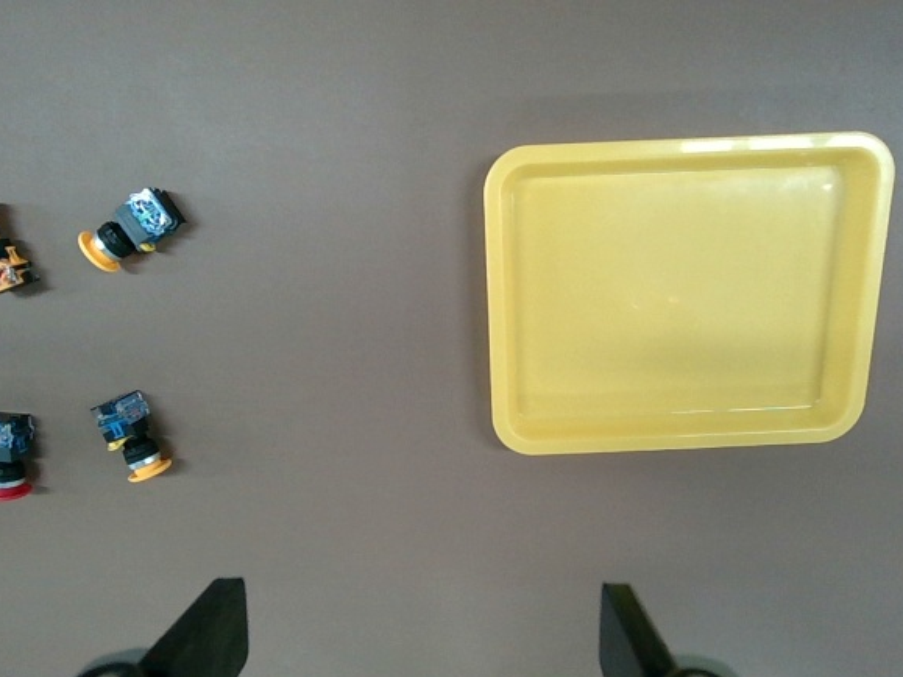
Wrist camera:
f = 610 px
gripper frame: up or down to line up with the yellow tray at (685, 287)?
up
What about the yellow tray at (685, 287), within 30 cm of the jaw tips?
no
